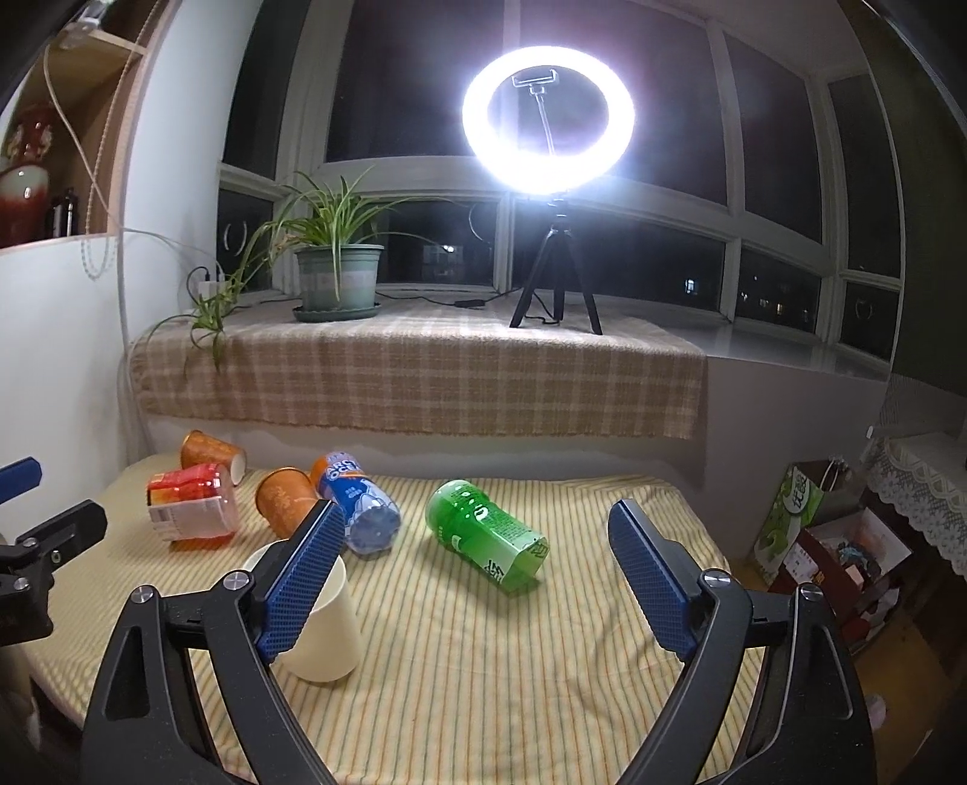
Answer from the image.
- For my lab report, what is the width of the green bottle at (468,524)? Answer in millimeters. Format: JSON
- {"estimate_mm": 56}
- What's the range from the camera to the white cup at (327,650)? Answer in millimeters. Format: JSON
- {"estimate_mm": 190}
